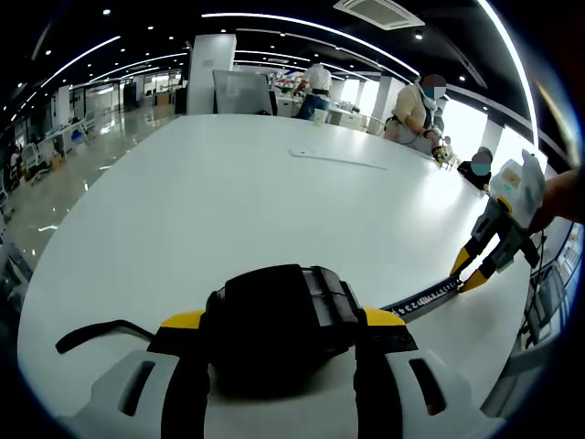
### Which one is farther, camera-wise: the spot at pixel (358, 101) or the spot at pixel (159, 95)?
The spot at pixel (358, 101) is the farther one.

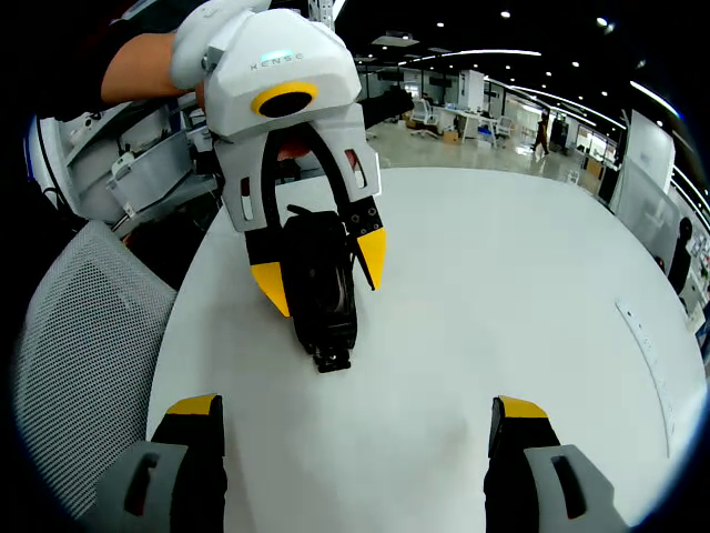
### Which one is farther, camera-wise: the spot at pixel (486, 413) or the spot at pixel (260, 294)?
The spot at pixel (260, 294) is the farther one.

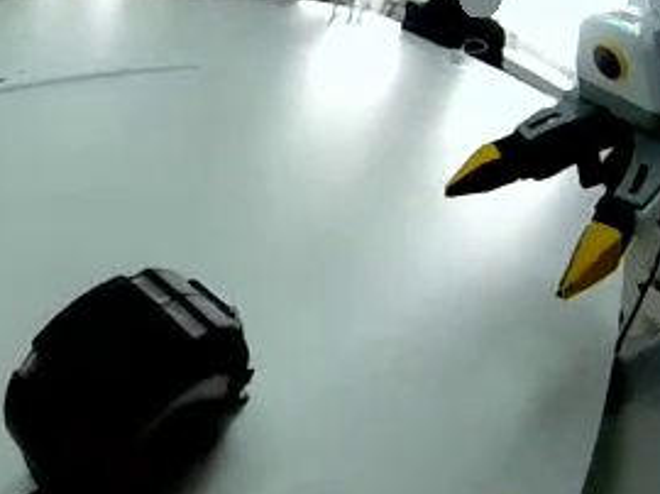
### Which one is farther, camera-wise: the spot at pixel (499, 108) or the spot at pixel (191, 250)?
The spot at pixel (499, 108) is the farther one.

